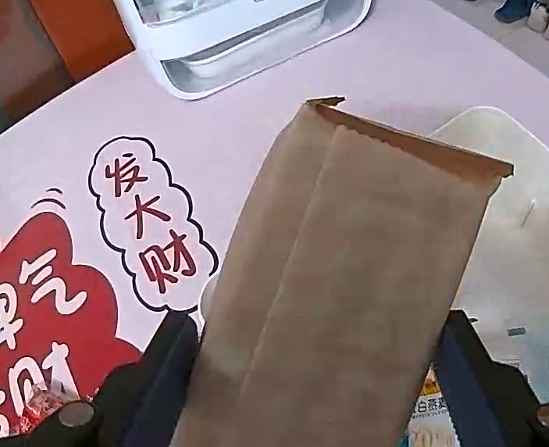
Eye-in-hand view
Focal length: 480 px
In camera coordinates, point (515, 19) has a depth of 153.6 cm.
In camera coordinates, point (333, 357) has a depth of 10.7 cm.
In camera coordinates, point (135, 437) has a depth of 7.9 cm.
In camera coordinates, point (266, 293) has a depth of 10.9 cm.
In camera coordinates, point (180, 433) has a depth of 10.8 cm.
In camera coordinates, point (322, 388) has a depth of 10.7 cm.
